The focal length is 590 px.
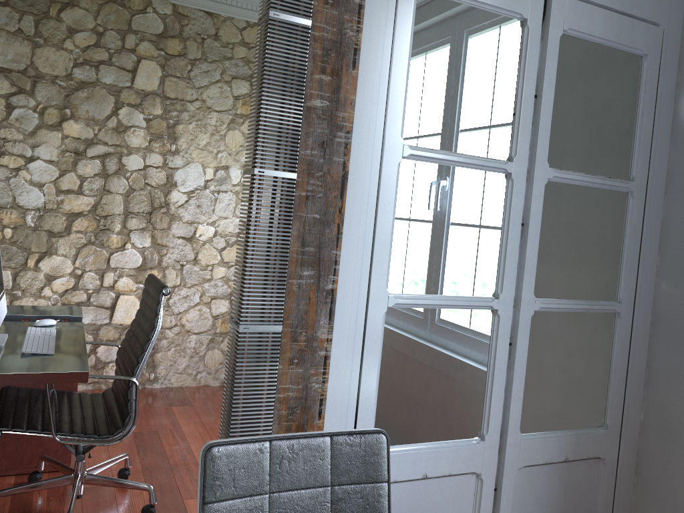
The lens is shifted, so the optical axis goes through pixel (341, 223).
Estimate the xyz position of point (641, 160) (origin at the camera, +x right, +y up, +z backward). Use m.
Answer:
(1.06, 0.22, -2.10)

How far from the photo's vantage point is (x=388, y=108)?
1.66m

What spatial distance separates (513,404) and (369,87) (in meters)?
1.11

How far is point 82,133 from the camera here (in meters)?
4.03

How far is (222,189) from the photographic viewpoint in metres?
4.45

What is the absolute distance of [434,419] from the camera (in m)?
1.80

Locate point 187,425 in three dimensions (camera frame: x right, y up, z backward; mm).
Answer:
(-960, -1252, -3671)

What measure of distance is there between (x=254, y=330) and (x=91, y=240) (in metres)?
2.99

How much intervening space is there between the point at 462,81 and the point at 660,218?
0.98 metres

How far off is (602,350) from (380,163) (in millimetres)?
1107

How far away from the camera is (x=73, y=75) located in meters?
3.99

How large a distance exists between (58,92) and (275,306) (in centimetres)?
317

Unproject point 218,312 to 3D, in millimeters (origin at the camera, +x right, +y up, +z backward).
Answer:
(-942, -681, -4497)

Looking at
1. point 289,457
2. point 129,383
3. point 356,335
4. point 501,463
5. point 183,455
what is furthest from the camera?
point 183,455

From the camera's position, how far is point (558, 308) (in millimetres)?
1974

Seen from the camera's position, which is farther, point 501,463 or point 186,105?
point 186,105

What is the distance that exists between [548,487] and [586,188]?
40.5 inches

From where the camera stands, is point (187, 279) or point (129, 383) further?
point (187, 279)

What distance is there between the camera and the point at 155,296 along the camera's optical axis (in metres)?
2.55

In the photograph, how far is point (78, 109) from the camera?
4.01 meters

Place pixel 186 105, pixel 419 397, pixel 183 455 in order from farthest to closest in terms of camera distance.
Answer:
pixel 186 105, pixel 183 455, pixel 419 397

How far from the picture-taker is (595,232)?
2.04 metres

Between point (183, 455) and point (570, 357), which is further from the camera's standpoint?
point (183, 455)
